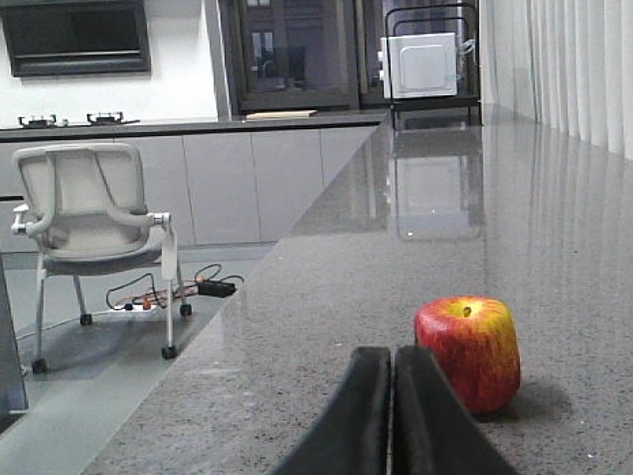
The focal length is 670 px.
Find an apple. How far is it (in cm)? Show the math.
Pixel: (468, 331)
Edge pixels: (441, 298), (513, 392)
Apparent size = √((513 − 441)² + (392 − 298)²) = 118 px
Real size ≈ 7.5 cm
Distance = focal length × real size ÷ apparent size = 670 × 7.5 ÷ 118 = 42.6 cm
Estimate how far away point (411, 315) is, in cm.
61.3
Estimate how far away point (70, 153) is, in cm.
246.1
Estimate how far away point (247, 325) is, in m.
0.614
